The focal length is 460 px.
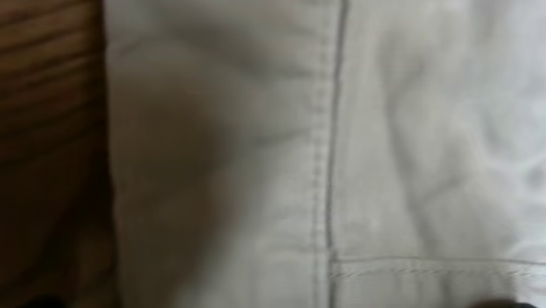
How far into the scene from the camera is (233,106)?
0.098 metres

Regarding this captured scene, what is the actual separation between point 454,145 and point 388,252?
0.028m

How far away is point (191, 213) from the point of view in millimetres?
100

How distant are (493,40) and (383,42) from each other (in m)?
0.024

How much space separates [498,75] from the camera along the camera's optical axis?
0.321 feet

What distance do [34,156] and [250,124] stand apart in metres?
0.048

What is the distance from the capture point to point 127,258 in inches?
4.10

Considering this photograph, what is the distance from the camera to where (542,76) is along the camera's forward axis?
9.7 centimetres

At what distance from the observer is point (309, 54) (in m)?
0.097

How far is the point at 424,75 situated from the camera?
0.322ft

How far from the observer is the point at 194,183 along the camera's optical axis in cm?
10.0

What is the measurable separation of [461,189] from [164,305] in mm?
71

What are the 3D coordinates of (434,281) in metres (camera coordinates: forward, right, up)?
(0.102, 0.037, -0.029)

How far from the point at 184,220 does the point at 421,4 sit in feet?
0.228

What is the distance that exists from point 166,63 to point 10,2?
34 mm

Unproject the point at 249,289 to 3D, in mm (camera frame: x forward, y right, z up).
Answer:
(100, -5, -30)

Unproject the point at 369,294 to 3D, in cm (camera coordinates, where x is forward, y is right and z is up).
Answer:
(10.2, 2.2, -3.2)

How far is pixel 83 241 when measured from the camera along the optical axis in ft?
0.343
